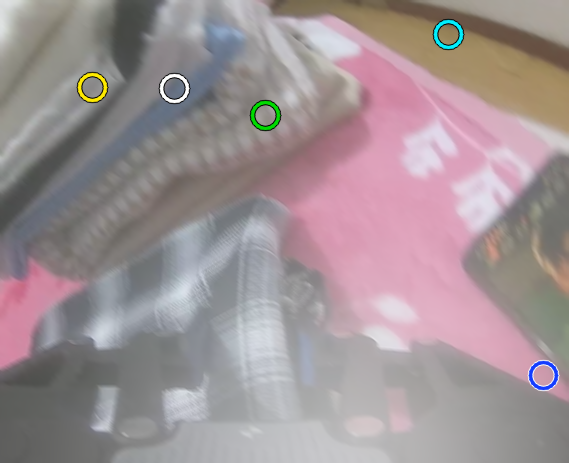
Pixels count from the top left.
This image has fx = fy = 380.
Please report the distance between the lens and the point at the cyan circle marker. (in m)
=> 1.071 metres
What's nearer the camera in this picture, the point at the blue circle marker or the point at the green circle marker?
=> the point at the blue circle marker
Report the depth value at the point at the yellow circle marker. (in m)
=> 0.178 metres
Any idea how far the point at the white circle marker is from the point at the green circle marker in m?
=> 0.054 metres
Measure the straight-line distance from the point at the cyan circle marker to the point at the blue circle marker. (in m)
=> 1.274 metres
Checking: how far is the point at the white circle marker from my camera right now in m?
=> 0.197 metres
